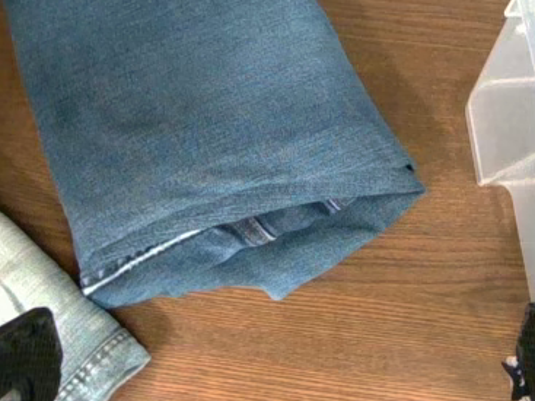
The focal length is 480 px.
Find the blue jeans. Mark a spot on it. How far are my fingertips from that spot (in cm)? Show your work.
Where the fingertips would meet: pixel (288, 331), depth ≈ 9.5 cm
Blue jeans: pixel (231, 168), depth ≈ 25.2 cm
Ahead = object depth − fingertip depth = 25.2 − 9.5 = 15.7 cm
Right of the fingertips ≈ -3.2 cm
Down from the fingertips ≈ -3.2 cm
Straight-line distance = √(ahead² + right² + down²) = √(15.7² + (-3.2)² + (-3.2)²) = 16.3 cm
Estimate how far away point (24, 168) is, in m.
0.33
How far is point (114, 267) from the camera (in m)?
0.26
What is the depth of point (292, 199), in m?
0.26
